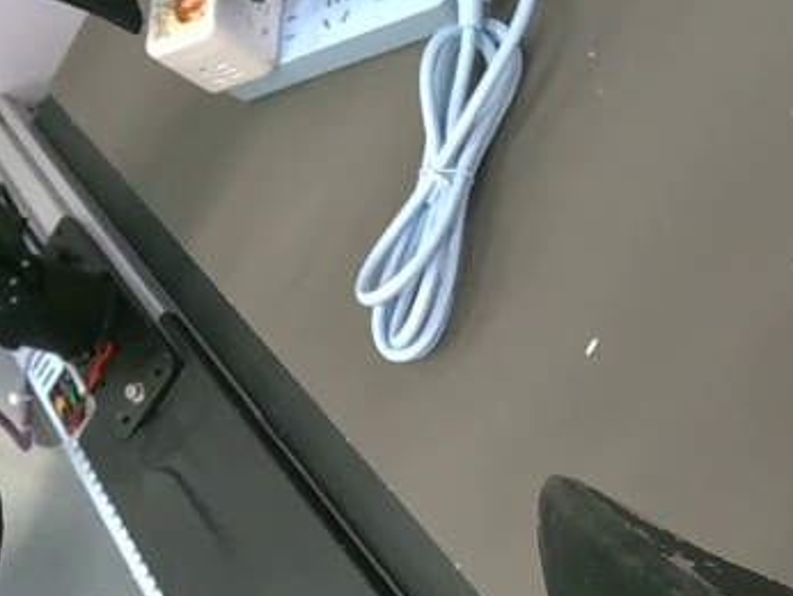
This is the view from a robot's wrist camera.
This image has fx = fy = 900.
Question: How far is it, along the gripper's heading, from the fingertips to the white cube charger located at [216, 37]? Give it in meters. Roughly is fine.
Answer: Approximately 0.38m.

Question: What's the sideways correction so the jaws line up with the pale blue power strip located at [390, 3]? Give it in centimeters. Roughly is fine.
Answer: 6cm right or so.

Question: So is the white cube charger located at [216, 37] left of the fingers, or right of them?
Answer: Should be left.

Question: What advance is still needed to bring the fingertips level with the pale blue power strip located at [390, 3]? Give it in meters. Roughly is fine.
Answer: Close to 0.38m.

